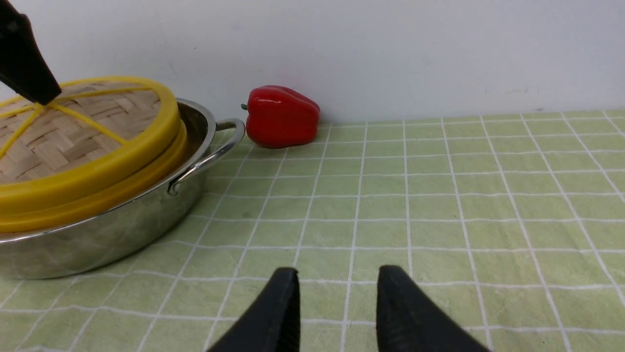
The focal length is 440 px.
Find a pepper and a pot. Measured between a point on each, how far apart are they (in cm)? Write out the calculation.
Pepper: at (281, 118), depth ≈ 45.6 cm
Pot: at (122, 230), depth ≈ 31.5 cm
Offset across the image ≈ 14.3 cm
Depth offset = 45.6 - 31.5 = 14.1 cm
Total distance = sqrt(offset across the image^2 + depth offset^2) = sqrt(14.3^2 + 14.1^2) = 20.1 cm
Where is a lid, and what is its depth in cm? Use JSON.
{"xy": [73, 137], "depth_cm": 33.7}
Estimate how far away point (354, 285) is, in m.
0.29
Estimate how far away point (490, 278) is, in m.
0.29
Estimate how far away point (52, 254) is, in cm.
28.9
